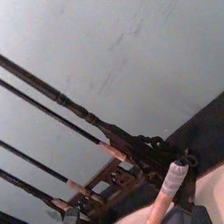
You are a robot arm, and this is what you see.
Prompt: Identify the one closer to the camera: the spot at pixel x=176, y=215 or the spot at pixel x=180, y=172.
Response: The spot at pixel x=180, y=172.

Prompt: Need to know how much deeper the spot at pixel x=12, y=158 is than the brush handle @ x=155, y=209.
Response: 54.7 cm.

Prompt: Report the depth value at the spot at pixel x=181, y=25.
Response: 40.0 cm.

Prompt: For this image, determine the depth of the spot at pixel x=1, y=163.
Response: 83.2 cm.

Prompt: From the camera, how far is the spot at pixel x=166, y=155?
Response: 36.9 cm.

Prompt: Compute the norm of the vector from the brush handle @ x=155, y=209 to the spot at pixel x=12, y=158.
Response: 63.6 cm.

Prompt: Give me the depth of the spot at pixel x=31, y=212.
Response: 102.5 cm.

